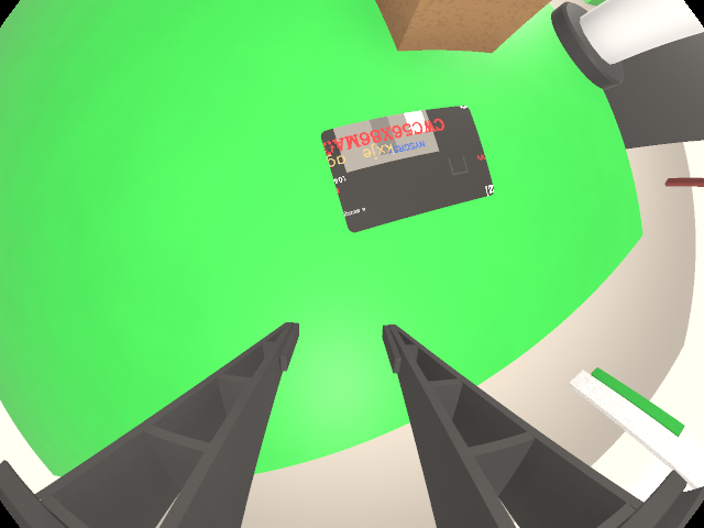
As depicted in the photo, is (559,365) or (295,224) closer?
(295,224)

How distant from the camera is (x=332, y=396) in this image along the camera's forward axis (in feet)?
0.48

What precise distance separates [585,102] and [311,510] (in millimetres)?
2391

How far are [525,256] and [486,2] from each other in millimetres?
144

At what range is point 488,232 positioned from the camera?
0.14 m

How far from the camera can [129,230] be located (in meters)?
0.12

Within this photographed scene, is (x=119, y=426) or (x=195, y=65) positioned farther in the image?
(x=119, y=426)

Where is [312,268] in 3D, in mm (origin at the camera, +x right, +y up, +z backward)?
(-20, -2, -132)

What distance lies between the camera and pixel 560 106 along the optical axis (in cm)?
12.4

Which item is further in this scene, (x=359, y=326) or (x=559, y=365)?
(x=559, y=365)

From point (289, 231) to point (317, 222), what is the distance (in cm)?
1.4

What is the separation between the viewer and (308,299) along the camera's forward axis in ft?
0.44

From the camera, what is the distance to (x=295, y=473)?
49.45 inches

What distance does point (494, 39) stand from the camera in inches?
3.86

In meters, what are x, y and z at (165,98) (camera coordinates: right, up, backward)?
(-0.111, 0.099, -0.108)

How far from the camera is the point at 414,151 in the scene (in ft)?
0.41

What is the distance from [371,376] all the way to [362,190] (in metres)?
0.10
